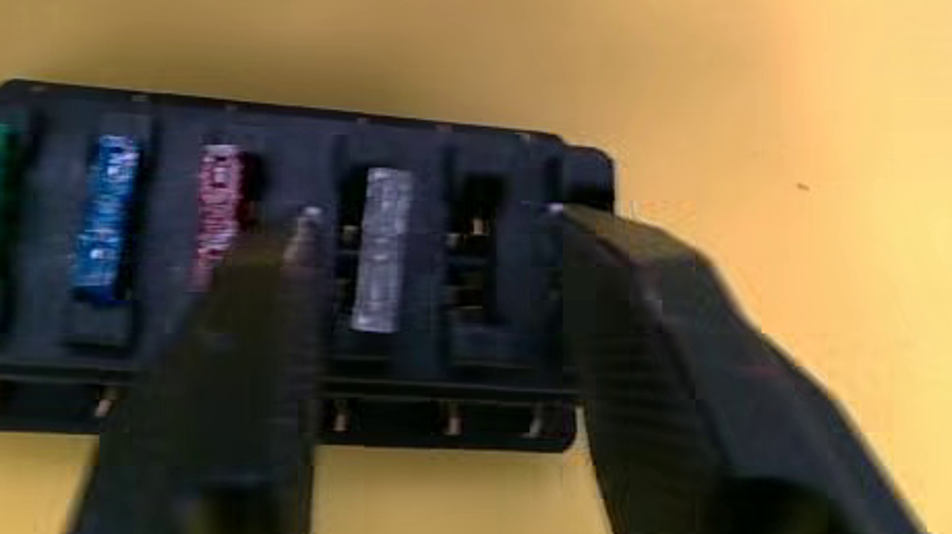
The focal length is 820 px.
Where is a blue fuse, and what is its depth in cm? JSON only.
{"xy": [100, 249], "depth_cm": 10.2}
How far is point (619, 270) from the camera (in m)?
0.078
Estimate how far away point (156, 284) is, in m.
0.105
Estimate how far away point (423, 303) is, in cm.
10.9
